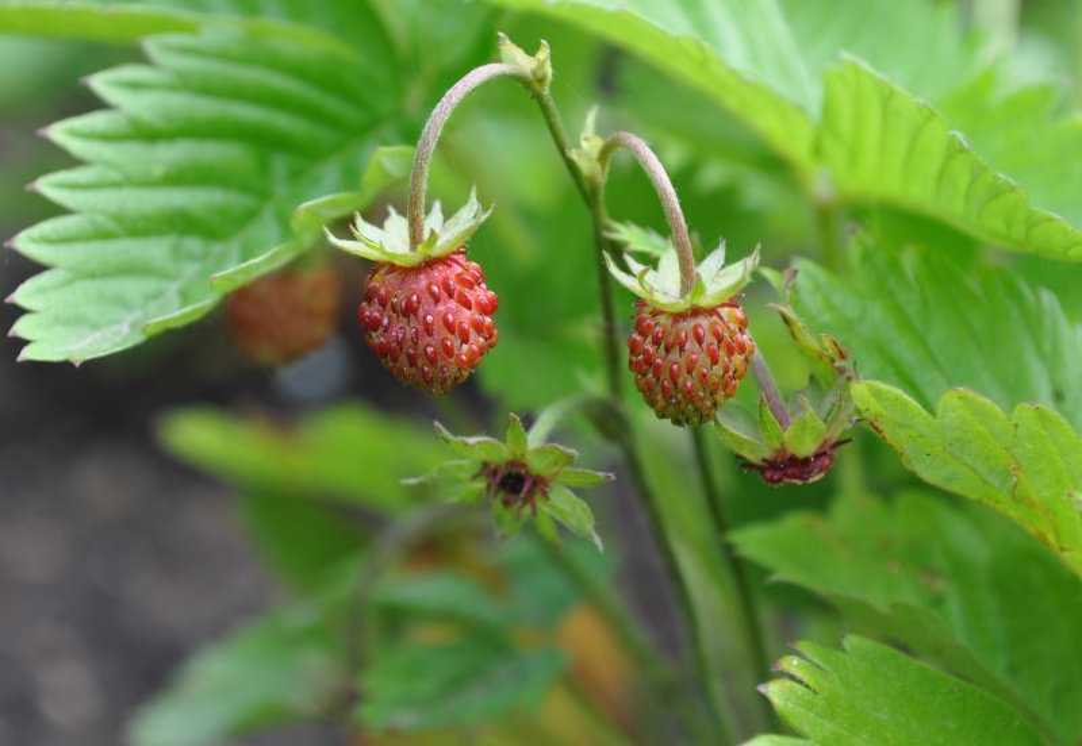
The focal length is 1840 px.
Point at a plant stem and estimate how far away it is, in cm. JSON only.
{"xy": [598, 231], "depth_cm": 15.6}
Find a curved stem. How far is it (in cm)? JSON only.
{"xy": [434, 138], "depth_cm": 14.7}
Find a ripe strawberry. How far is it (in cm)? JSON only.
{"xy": [426, 297], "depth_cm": 15.0}
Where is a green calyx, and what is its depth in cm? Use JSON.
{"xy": [518, 483], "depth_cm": 15.8}
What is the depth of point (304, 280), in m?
0.228
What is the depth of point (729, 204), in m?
0.230
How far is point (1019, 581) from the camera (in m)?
0.178
